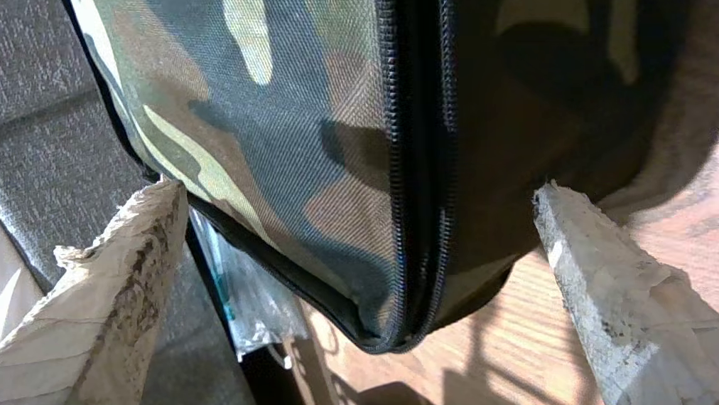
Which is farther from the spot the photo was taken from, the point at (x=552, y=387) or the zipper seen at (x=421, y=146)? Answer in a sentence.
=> Checking the point at (x=552, y=387) against the zipper seen at (x=421, y=146), the farther from the camera turns out to be the point at (x=552, y=387).
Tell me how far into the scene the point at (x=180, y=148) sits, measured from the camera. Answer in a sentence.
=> The picture puts the point at (x=180, y=148) at a depth of 25.3 cm.
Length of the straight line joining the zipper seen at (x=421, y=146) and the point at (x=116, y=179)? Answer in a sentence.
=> The zipper seen at (x=421, y=146) and the point at (x=116, y=179) sit about 63.7 cm from each other.
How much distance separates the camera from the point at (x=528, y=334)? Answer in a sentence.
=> In camera coordinates, the point at (x=528, y=334) has a depth of 36.1 cm.
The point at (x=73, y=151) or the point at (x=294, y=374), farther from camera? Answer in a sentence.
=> Between the point at (x=294, y=374) and the point at (x=73, y=151), the one that lies farther from the camera is the point at (x=294, y=374).
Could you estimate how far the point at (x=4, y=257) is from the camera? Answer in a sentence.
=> The picture puts the point at (x=4, y=257) at a depth of 58.2 cm.
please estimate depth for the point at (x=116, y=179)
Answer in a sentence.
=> In this image, the depth of the point at (x=116, y=179) is roughly 64.9 cm.
